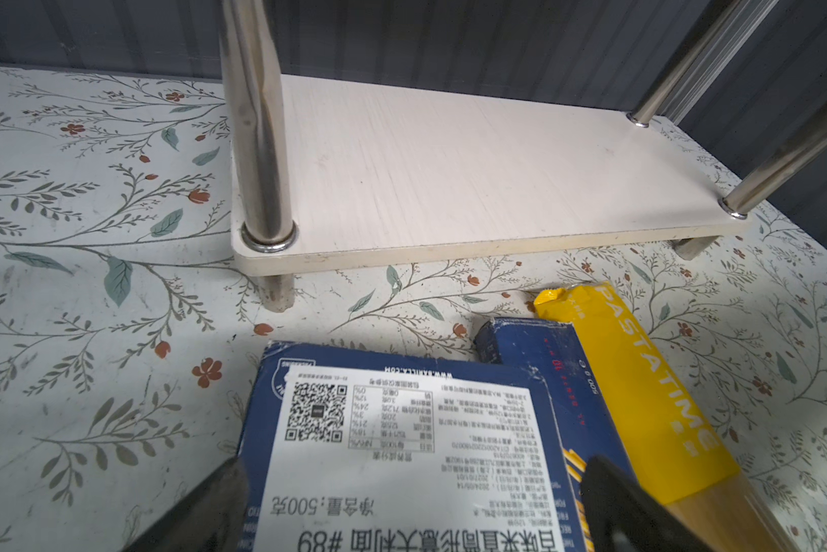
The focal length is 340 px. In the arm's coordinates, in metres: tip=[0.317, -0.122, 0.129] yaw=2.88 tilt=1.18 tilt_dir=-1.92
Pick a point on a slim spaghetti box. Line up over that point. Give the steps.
Slim spaghetti box: at (402, 456)
Going straight down, the gripper lands at: (387, 507)
Error right in the image ≈ 0.005 m
Error up in the image ≈ 0.016 m
Image right, in the arm's axes = (cos(yaw), sin(yaw)) = (cos(2.88), sin(2.88)) = (-0.966, 0.259)
Image up, in the arm's axes = (-sin(yaw), cos(yaw)) = (-0.259, -0.966)
Move = error right · image right + error up · image up = 0.005 · (-0.966, 0.259) + 0.016 · (-0.259, -0.966) = (-0.009, -0.014) m
Target = tip + move = (0.317, -0.122) + (-0.009, -0.014) = (0.308, -0.136) m
Distance to move = √((-0.009)² + (-0.014)²) = 0.017 m
Lined up before moving (within 0.02 m)? 0.017 < 0.02, so yes
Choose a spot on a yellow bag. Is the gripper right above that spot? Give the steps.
Yellow bag: at (679, 456)
Going straight down, the gripper lands at: (387, 507)
Error right in the image ≈ 0.203 m
Error up in the image ≈ 0.041 m
Image right, in the arm's axes = (cos(yaw), sin(yaw)) = (cos(2.88), sin(2.88)) = (-0.966, 0.259)
Image up, in the arm's axes = (-sin(yaw), cos(yaw)) = (-0.259, -0.966)
Move = error right · image right + error up · image up = 0.203 · (-0.966, 0.259) + 0.041 · (-0.259, -0.966) = (-0.207, 0.013) m
Target = tip + move = (0.317, -0.122) + (-0.207, 0.013) = (0.110, -0.109) m
Distance to move = √((-0.207)² + 0.013²) = 0.207 m
Lined up (within 0.02 m)? 0.207 ≥ 0.02, so no
